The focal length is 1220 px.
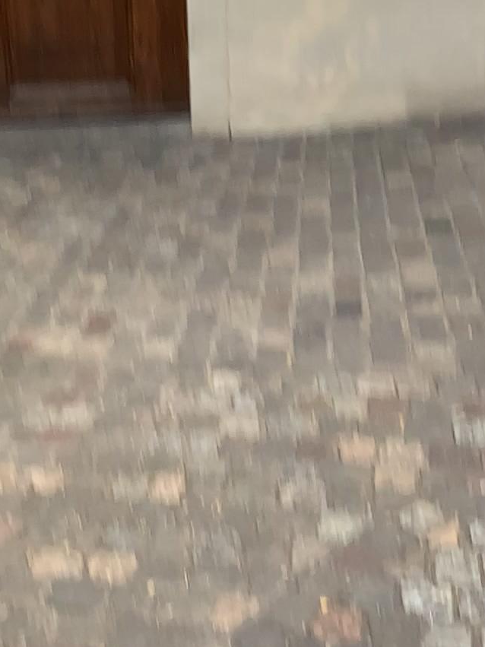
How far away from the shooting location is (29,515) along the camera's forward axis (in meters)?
2.58

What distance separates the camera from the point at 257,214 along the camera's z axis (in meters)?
4.31

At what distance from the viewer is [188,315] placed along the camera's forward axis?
11.5ft

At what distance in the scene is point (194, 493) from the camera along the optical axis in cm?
265

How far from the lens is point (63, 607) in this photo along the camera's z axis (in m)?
2.30

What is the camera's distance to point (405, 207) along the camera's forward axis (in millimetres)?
4259

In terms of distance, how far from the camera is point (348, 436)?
284 cm

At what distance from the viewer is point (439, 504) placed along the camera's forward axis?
2.58 meters

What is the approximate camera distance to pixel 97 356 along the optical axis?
10.8ft
